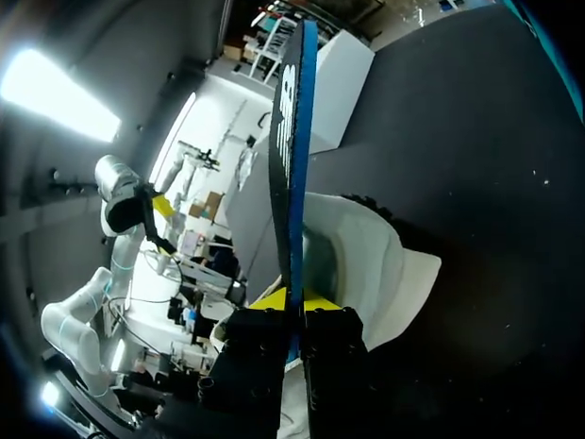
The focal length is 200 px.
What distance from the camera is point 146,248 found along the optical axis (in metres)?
1.580

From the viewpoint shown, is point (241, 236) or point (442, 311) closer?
point (442, 311)

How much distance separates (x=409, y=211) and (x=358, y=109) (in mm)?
246

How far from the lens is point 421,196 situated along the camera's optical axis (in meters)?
0.161

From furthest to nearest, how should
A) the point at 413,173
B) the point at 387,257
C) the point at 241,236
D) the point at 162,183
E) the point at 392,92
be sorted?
1. the point at 162,183
2. the point at 241,236
3. the point at 392,92
4. the point at 413,173
5. the point at 387,257

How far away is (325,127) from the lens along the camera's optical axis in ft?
1.056

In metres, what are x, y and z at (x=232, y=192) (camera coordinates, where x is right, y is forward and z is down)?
(-0.575, 1.848, -0.262)

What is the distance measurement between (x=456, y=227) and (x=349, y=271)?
0.101 metres

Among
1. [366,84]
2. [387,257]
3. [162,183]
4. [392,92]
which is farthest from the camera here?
[162,183]

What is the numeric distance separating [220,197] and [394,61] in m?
4.348

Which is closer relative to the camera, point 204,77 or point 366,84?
point 366,84

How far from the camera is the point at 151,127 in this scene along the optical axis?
11.304 feet

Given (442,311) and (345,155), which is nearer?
(442,311)

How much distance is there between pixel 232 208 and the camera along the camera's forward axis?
1.387 meters

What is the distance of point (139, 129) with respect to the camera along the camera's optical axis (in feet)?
10.371

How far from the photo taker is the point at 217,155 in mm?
3785

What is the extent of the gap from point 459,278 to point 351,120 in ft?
1.051

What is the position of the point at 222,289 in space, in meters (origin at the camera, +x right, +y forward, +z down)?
(-0.789, 2.049, 0.781)

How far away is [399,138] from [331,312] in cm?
22.1

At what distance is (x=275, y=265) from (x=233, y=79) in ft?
17.471

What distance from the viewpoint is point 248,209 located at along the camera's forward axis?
2.740 ft

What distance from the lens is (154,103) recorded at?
323.7cm

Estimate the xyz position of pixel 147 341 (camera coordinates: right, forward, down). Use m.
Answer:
(-3.904, 3.544, 3.270)
